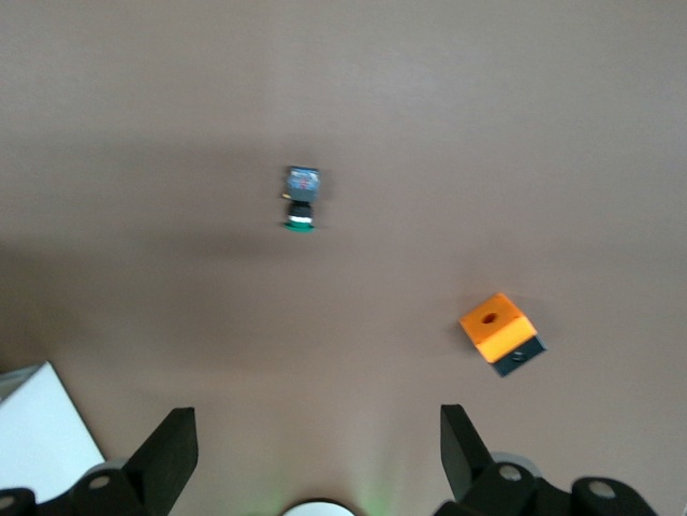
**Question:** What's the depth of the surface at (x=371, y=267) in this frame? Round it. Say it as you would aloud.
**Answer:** fifty-seven centimetres

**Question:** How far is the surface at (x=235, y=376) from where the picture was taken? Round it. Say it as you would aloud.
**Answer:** sixty-one centimetres

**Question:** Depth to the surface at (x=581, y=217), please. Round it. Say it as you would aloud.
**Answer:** fifty-six centimetres

